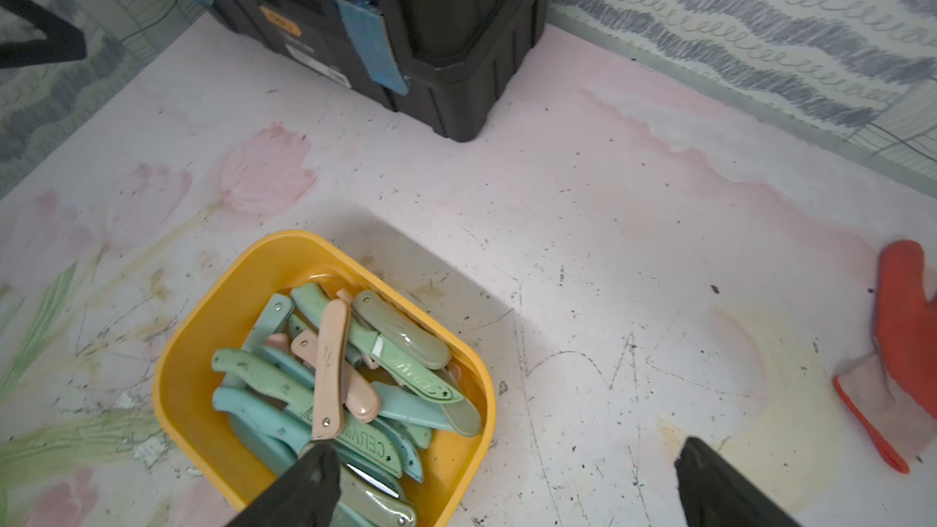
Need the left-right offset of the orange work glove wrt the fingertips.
Estimate: 31.3 cm to the right.
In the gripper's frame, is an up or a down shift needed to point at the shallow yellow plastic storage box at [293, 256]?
The gripper should go down.
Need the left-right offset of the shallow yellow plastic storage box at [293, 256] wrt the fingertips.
Estimate: 19.2 cm to the left.
